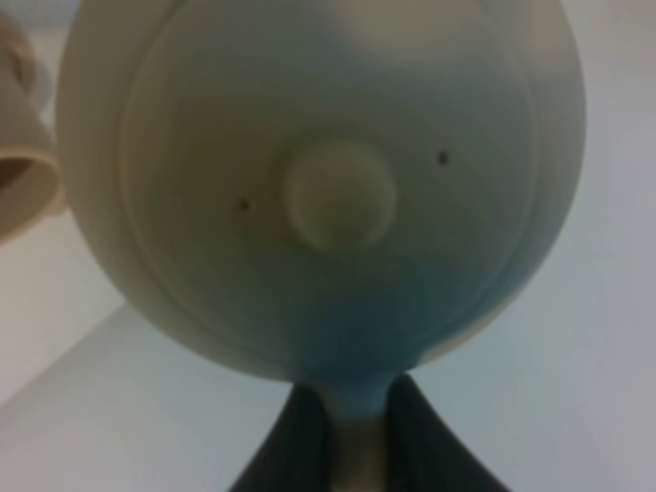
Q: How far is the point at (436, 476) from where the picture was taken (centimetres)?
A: 8
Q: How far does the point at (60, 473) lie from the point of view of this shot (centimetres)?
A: 47
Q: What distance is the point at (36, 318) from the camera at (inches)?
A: 16
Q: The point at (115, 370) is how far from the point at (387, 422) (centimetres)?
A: 41
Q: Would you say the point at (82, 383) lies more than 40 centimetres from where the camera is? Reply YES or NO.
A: YES
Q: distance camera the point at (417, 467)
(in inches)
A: 3
